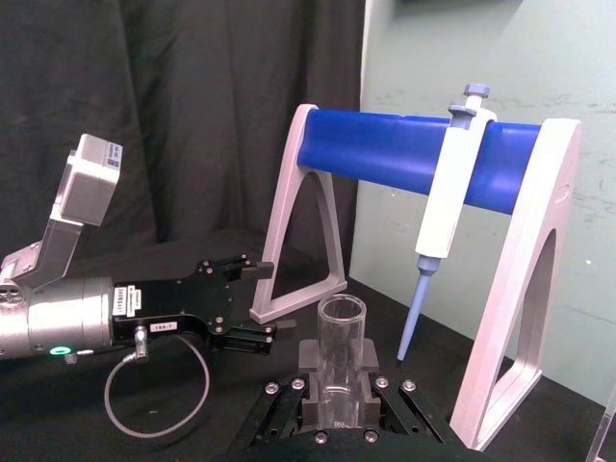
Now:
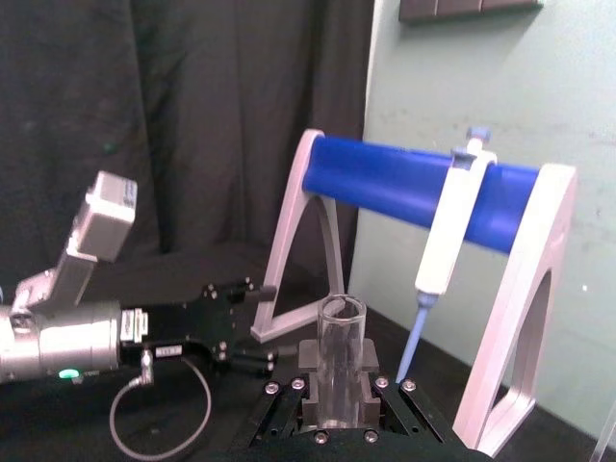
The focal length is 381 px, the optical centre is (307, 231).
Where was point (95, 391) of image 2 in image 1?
[92, 375]
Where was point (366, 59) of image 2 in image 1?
[359, 39]
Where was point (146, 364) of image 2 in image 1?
[140, 339]
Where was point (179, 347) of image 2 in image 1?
[174, 323]
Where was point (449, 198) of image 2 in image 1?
[447, 158]
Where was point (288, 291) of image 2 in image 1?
[286, 275]
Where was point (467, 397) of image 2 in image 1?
[472, 363]
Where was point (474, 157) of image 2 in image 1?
[473, 113]
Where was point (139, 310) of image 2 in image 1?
[131, 286]
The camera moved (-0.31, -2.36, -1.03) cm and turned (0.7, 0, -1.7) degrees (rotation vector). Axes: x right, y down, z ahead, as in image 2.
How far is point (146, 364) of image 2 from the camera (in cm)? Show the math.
Same point in image 1: (140, 339)
Lens distortion: small
Corrected for the turn = (140, 339) rotated by (-0.7, 0, 1.7) degrees = (136, 339)
Shift in y = 339 - 364 = -25 px
Pixels from centre = 339 - 231 = 108 px
Depth = (focal length × move down - pixels from centre × move ahead) / shift = (381 × (-2.36) - 108 × (-1.03)) / (-25) = (-899.16 - (-111.24)) / (-25) = -787.92 / (-25) = 31.5 cm
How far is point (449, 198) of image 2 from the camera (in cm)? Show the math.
Same point in image 1: (447, 158)
Lens distortion: small
Corrected for the turn = (447, 158) rotated by (-0.7, 0, 1.7) degrees = (449, 167)
Shift in y = 167 - 198 = -31 px
Pixels from centre = 167 - 231 = -64 px
Depth = (focal length × move down - pixels from centre × move ahead) / shift = (381 × (-2.36) - (-64) × (-1.03)) / (-31) = (-899.16 - 65.92) / (-31) = -965.08 / (-31) = 31.1 cm
